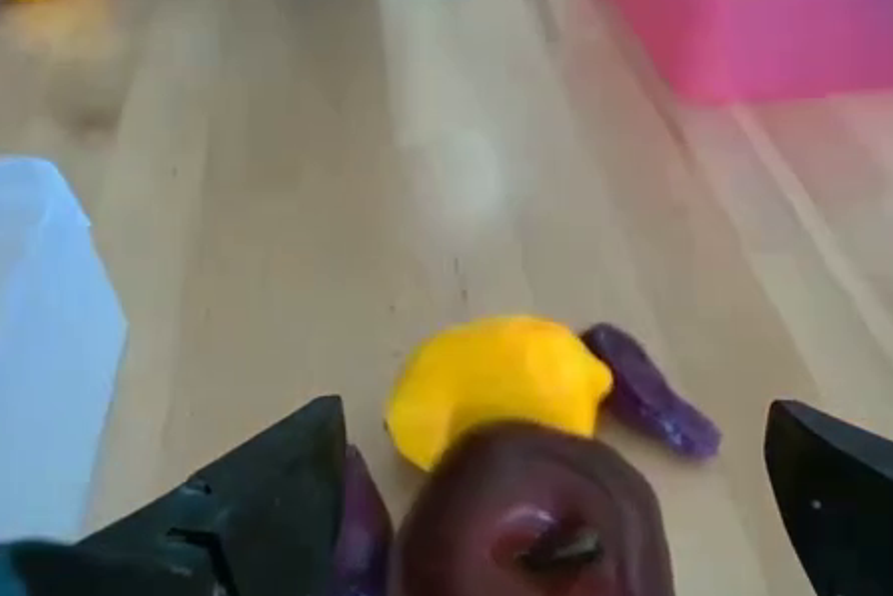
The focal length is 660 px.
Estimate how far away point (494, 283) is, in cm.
27.1
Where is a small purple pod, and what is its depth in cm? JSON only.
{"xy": [646, 403], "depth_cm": 21.7}
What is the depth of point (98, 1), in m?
0.424
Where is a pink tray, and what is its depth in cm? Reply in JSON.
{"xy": [756, 33], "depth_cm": 31.6}
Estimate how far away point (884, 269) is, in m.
0.276
